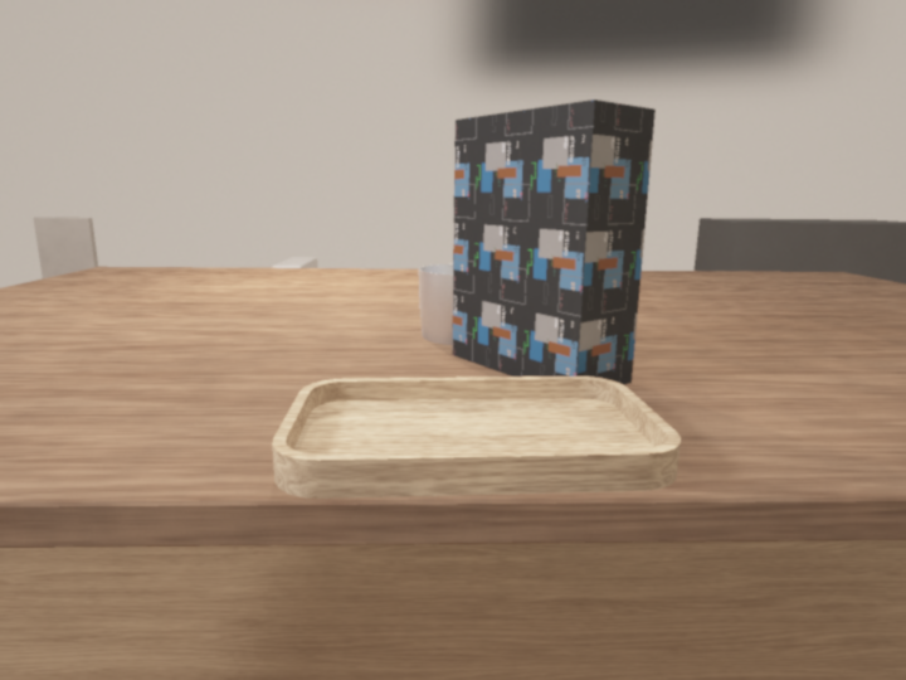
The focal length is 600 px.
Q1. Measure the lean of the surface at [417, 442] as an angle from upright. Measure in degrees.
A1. ~90 deg

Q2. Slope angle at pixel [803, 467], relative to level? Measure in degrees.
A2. ~0 deg

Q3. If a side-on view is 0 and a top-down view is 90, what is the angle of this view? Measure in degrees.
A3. ~14 deg

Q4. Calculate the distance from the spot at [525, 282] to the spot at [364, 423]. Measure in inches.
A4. ~8 inches

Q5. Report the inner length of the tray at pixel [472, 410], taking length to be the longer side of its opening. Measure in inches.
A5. ~10 inches

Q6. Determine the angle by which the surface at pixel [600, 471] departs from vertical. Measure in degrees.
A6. ~0 deg

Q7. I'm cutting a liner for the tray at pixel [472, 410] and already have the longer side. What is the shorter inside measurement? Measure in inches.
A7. ~6 inches

